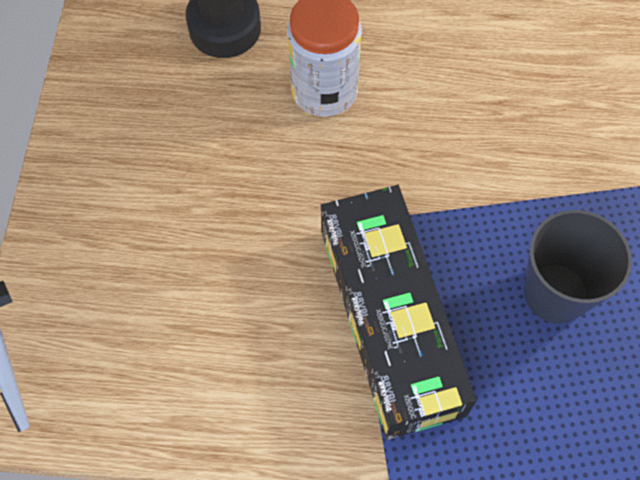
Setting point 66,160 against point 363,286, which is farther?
point 66,160

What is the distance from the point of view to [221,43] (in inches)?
37.21

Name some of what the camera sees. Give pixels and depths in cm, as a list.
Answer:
- cup (574,265): 85.4 cm
- box (395,313): 78.5 cm

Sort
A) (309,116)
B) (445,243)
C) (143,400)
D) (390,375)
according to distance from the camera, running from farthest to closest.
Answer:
1. (309,116)
2. (445,243)
3. (143,400)
4. (390,375)

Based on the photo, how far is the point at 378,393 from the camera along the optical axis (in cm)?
77.0

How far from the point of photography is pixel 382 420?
0.790 metres

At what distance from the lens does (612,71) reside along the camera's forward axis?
0.963 metres

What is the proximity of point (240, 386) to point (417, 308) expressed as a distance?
0.588ft

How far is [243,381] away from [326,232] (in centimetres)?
15.8

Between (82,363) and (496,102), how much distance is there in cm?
49.8

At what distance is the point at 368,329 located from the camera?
2.555 feet

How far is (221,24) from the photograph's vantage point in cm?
94.3

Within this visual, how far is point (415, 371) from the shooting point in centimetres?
76.3

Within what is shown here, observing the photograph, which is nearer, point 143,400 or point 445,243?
point 143,400

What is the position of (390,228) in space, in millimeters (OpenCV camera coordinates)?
(65, -11, 819)

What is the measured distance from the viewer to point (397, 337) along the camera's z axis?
77.6 centimetres

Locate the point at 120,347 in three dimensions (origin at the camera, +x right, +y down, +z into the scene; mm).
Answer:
(-187, 101, 839)

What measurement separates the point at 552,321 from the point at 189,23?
19.06 inches
